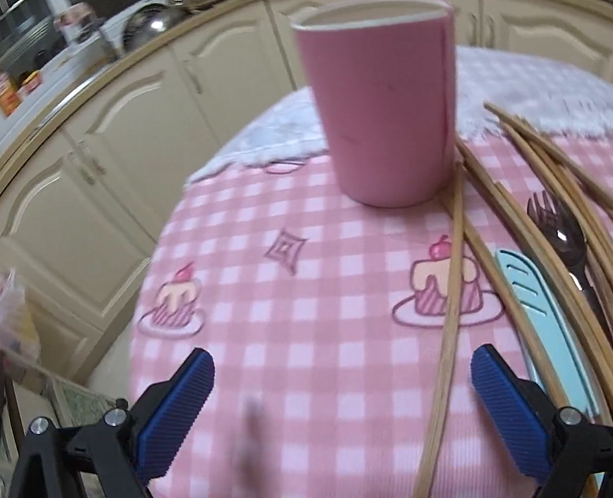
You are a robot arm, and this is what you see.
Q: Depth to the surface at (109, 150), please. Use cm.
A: The depth is 83 cm.
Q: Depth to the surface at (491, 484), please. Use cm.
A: The depth is 8 cm.
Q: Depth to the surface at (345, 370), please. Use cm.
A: The depth is 13 cm.
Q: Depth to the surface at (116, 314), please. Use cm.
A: The depth is 108 cm.
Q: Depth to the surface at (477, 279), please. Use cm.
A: The depth is 14 cm.
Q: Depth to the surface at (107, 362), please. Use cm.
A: The depth is 106 cm.
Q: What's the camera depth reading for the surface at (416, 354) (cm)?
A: Close to 13 cm.
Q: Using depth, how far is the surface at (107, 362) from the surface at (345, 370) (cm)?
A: Around 132 cm.
